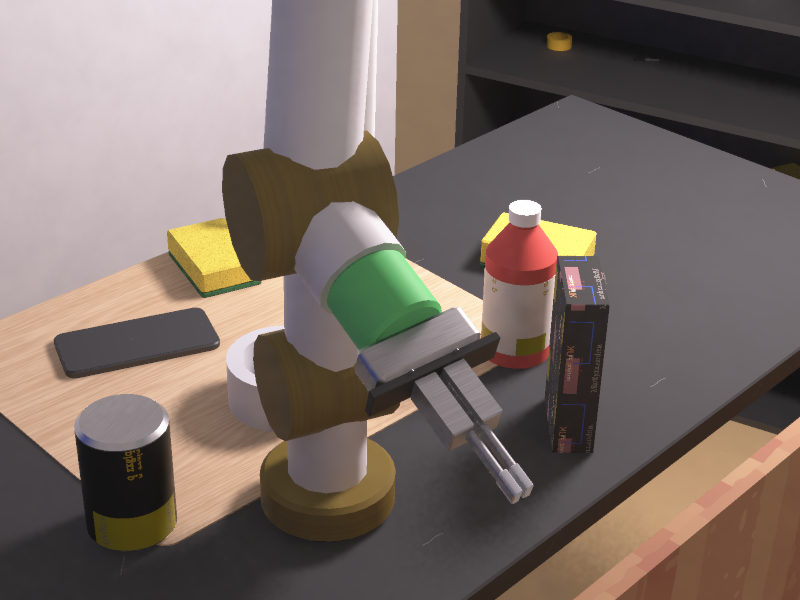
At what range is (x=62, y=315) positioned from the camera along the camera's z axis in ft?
4.823

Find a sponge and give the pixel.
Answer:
(208, 258)

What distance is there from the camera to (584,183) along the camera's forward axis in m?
1.744

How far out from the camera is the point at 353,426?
1.160 metres

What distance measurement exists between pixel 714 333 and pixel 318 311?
0.537 meters

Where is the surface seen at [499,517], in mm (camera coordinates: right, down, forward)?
(84, 183, 1219)

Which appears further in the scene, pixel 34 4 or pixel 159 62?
pixel 159 62

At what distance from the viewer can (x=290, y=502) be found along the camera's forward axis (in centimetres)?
117.4

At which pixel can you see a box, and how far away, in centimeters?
(576, 353), 123.8 centimeters

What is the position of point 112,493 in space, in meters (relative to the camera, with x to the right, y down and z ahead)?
(-0.226, 0.152, 1.135)

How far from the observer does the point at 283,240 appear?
929 mm

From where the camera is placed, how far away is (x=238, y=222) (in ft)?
3.186

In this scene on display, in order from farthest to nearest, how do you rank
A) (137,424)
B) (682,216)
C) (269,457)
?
(682,216), (269,457), (137,424)

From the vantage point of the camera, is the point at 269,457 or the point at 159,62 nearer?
the point at 269,457

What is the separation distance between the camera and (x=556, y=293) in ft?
4.204

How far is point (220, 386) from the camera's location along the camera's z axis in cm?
137.0

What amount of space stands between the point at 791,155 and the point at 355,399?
1805 millimetres

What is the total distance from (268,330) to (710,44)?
159.1 cm

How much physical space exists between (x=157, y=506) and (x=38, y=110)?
0.757m
